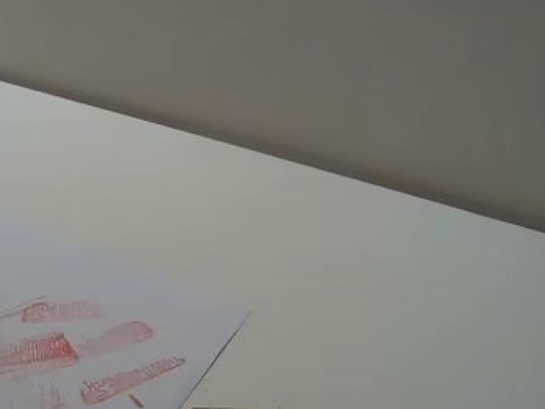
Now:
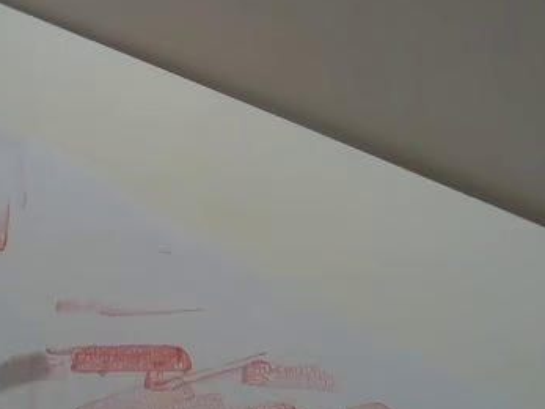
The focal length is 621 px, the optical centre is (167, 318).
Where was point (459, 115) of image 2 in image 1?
[215, 78]
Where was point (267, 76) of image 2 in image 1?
[64, 66]
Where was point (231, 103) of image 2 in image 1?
[37, 94]
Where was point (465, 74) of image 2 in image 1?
[210, 43]
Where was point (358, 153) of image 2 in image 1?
[147, 123]
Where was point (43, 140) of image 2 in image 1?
out of view
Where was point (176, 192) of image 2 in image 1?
out of view
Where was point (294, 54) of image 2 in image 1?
[79, 43]
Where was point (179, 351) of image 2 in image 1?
out of view
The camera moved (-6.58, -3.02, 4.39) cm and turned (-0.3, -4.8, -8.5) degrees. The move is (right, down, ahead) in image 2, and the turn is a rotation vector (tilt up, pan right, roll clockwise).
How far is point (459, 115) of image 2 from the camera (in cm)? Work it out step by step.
Same point in image 1: (215, 78)
Lens distortion: small
Without the rotation = (215, 78) rotated by (0.3, 4.8, 8.5) degrees = (304, 85)
Disparity in x = 304 - 459 = -155 px
Pixels from centre = 304 - 167 = 137 px
Depth = (focal length * move right - pixels from centre * move ahead) / disparity = (621 * (-6.58) - 137 * 4.39) / (-155) = (-4086.18 - 601.43) / (-155) = -4687.61 / (-155) = 30.2 cm
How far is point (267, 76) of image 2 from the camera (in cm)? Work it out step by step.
Same point in image 1: (64, 66)
Lens distortion: small
Without the rotation = (64, 66) rotated by (0.3, 4.8, 8.5) degrees = (155, 56)
Disparity in x = 155 - 267 = -112 px
Pixels from centre = 155 - 167 = -12 px
Depth = (focal length * move right - pixels from centre * move ahead) / disparity = (621 * (-6.58) - (-12) * 4.39) / (-112) = (-4086.18 - (-52.68)) / (-112) = -4033.5 / (-112) = 36.0 cm
